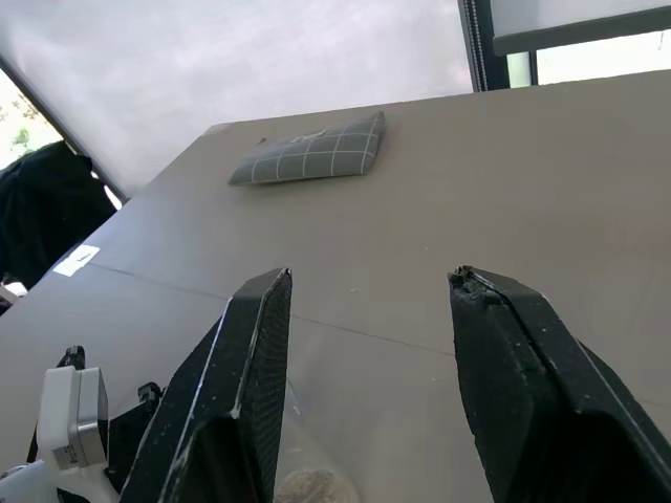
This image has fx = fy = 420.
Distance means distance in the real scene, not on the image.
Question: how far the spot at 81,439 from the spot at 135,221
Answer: About 0.595 m

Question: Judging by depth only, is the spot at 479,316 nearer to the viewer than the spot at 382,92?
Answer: Yes

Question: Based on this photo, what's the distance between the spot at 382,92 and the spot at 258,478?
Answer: About 0.856 m

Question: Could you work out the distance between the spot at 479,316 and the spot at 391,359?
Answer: About 0.247 m

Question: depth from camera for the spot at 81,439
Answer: About 0.175 m

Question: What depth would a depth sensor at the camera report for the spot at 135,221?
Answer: About 0.708 m

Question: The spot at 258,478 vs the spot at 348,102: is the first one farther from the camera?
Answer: No

